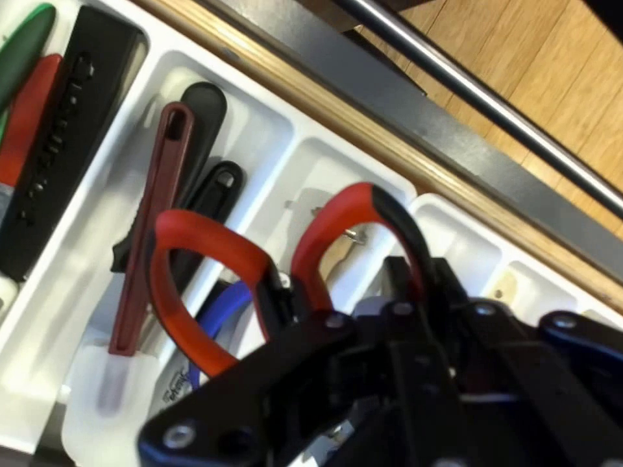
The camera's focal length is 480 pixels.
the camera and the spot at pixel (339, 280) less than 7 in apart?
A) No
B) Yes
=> A) No
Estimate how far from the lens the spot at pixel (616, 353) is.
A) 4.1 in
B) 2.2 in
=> A) 4.1 in
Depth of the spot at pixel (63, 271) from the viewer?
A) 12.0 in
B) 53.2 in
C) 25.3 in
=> A) 12.0 in
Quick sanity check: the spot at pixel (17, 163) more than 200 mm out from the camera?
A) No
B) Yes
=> B) Yes
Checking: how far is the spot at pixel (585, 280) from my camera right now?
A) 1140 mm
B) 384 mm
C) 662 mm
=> B) 384 mm
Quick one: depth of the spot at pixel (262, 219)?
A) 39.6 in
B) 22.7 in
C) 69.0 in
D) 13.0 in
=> D) 13.0 in
